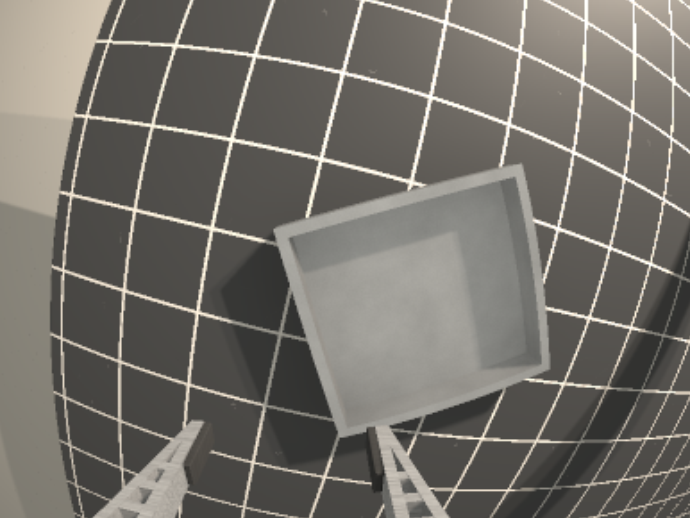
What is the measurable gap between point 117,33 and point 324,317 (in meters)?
0.253

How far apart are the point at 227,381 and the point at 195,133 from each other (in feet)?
0.559

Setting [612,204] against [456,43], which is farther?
[612,204]

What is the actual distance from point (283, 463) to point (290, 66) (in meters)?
0.286

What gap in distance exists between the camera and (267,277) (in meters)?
0.235

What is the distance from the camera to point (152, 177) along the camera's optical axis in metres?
0.220

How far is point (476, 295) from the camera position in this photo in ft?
0.793

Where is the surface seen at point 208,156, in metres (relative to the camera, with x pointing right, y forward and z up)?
(-0.086, 0.220, 0.065)

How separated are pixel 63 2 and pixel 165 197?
4.568ft

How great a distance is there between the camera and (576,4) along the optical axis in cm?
21.2

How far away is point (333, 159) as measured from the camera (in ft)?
0.738

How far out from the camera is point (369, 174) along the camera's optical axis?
228 millimetres

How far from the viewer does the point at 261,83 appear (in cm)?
21.4

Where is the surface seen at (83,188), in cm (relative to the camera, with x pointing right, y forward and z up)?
(-18.5, 21.7, 5.0)

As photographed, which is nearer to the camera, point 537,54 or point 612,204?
point 537,54

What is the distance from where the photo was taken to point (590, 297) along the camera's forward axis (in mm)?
252
